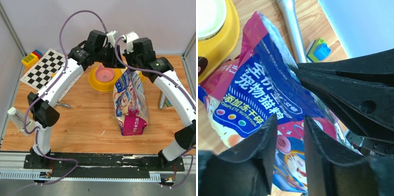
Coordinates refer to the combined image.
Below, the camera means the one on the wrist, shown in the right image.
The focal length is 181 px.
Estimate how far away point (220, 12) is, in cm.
35.8
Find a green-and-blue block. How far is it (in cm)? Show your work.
Location: (317, 50)
Opposite edges: (307, 58), (327, 44)
Apparent size = sqrt((327 - 307)**2 + (58 - 44)**2) = 24 px
Actual size ~ 6.7 cm
Depth = focal length * actual size / apparent size = 181 * 6.7 / 24 = 50.5 cm
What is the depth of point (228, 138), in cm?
29.4
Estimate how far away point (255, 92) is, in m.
0.221
